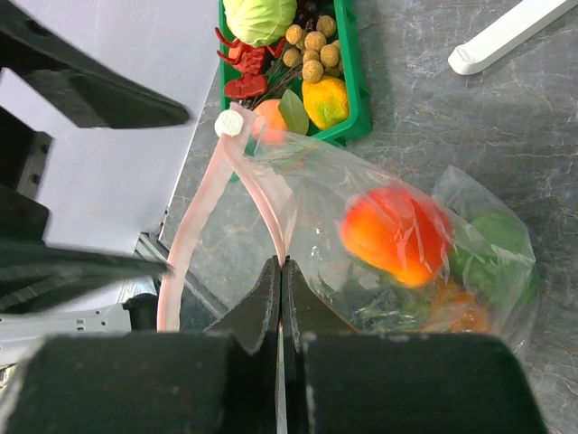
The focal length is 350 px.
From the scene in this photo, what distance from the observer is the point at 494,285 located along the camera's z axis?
31.1 centimetres

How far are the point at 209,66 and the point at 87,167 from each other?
345 millimetres

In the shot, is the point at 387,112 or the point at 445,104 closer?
the point at 445,104

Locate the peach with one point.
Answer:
[395,234]

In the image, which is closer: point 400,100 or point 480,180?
point 480,180

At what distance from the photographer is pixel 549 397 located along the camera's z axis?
0.307 meters

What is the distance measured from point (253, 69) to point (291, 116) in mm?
120

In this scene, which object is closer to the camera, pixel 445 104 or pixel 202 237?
pixel 445 104

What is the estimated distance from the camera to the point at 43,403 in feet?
0.099

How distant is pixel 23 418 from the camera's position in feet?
0.097

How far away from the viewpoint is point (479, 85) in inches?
15.14

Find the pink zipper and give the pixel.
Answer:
(194, 231)

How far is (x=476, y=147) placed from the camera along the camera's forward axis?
37.7 cm

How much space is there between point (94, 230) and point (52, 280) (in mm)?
669

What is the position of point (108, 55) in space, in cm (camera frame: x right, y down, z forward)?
(-33.7, -30.6, 66.1)

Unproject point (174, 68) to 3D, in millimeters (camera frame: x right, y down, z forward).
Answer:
(-241, -319, 750)

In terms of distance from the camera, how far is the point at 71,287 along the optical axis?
0.180 metres

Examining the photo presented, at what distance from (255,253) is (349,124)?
265 millimetres

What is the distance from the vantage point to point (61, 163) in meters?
0.676
